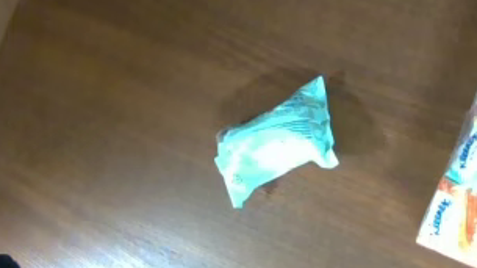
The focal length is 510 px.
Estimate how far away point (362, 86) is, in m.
0.46
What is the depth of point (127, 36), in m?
0.55
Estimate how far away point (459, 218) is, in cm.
36.2
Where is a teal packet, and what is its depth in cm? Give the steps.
Location: (282, 140)
Endpoints: (217, 169), (329, 120)
Size in pixels = sqrt((329 - 217)^2 + (169 - 120)^2) = 122 px
Actual size ≈ 10.9 cm
Distance from the camera = focal length * actual size / size in pixels = 510 * 10.9 / 122 = 45.6 cm
